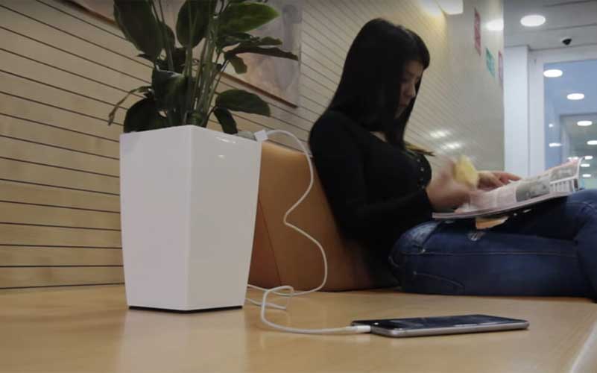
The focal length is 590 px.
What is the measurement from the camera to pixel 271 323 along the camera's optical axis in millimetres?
802

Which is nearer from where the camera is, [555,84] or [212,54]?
[212,54]

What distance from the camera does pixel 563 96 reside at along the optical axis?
686 cm

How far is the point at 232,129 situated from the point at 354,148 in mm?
594

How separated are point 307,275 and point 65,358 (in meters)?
1.05

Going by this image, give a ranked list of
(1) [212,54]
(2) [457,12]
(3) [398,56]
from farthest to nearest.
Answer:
1. (2) [457,12]
2. (3) [398,56]
3. (1) [212,54]

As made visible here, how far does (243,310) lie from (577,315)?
0.59 metres

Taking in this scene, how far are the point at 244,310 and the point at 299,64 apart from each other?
132 centimetres

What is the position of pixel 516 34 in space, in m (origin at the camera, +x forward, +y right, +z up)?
(6.26, 2.31, 1.61)

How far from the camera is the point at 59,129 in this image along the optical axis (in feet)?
4.25

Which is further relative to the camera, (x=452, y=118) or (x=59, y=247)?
(x=452, y=118)

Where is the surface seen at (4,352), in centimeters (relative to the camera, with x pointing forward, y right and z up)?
(59, -29, -17)

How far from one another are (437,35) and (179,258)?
3.38 metres

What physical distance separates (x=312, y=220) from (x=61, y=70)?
74 centimetres

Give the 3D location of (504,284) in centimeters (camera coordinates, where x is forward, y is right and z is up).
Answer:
(146, 51, -24)

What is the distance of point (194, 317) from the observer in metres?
0.90

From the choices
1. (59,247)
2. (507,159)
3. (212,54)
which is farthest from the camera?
(507,159)

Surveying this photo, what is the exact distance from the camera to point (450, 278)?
1515 mm

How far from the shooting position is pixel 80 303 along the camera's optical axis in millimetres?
1067

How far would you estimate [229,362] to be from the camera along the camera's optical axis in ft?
1.86

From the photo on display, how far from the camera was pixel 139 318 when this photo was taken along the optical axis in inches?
34.8

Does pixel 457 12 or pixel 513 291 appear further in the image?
pixel 457 12

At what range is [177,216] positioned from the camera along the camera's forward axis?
0.92 m
